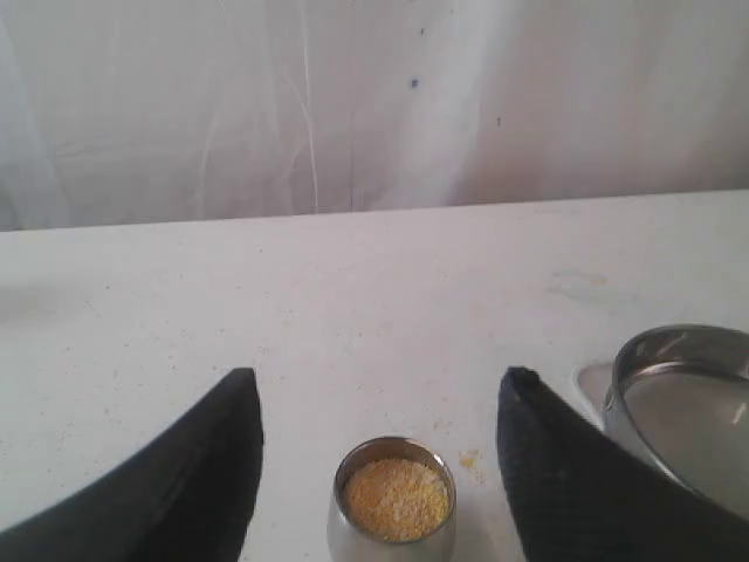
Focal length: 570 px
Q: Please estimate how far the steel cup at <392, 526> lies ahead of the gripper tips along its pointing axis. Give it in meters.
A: 0.134 meters
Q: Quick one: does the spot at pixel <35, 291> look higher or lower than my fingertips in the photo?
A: higher
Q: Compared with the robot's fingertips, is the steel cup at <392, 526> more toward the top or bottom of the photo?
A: bottom
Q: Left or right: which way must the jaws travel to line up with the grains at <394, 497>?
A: right
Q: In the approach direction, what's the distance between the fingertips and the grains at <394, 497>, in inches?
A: 6.0 inches
